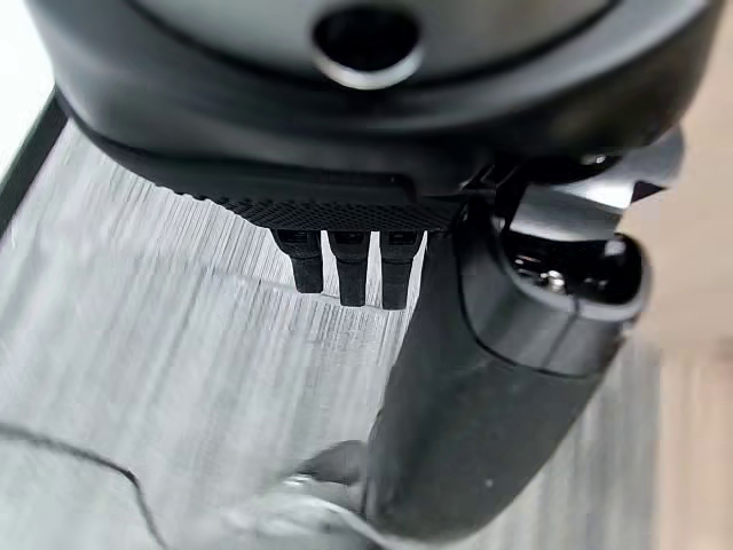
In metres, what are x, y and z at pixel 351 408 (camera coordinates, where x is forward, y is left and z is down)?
(0.565, 0.053, 0.195)

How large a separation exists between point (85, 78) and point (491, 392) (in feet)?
0.254

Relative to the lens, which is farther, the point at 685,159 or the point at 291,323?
the point at 291,323

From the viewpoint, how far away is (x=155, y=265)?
577 mm

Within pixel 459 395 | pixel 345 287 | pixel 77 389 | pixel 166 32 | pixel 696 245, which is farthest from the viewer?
pixel 77 389

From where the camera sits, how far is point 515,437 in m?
0.065

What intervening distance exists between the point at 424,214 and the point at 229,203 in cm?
4.0

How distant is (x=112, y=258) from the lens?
568 millimetres

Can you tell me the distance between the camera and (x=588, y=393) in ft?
0.203

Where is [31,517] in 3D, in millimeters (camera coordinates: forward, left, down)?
(455, 472, 307)

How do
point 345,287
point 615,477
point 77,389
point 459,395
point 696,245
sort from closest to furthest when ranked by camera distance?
point 459,395 → point 345,287 → point 696,245 → point 77,389 → point 615,477

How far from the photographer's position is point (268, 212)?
7.8 cm

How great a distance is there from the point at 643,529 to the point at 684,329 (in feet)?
1.085

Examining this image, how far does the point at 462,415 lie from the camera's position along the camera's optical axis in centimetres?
6.7

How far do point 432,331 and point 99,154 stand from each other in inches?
30.90

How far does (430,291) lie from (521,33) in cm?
4.2

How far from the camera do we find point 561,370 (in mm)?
57

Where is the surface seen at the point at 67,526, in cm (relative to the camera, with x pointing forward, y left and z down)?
(46.0, 42.5, 32.0)

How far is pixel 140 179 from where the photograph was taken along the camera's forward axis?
61.3cm

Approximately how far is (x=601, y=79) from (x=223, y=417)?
60.1 centimetres

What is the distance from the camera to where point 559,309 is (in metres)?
0.052

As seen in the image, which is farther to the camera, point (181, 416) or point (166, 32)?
point (181, 416)

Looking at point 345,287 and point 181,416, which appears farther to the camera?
point 181,416
